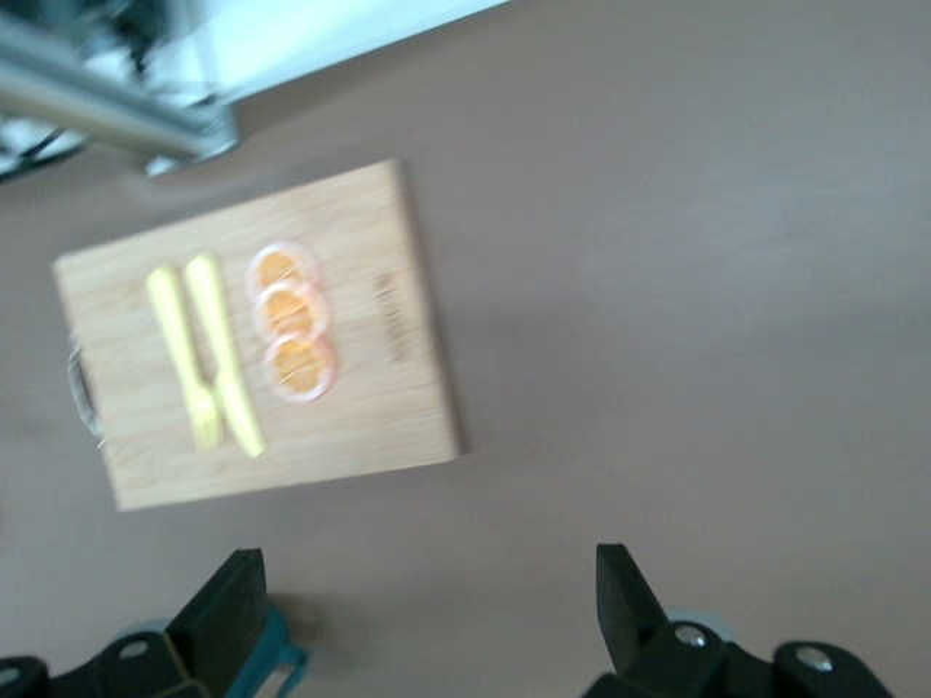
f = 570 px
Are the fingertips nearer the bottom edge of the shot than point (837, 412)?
yes
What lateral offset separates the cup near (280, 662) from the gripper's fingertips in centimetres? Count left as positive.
15.1
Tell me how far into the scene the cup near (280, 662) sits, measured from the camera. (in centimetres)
48.6
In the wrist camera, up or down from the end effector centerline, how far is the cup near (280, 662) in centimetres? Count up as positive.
-24.7
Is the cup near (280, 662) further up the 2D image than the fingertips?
no
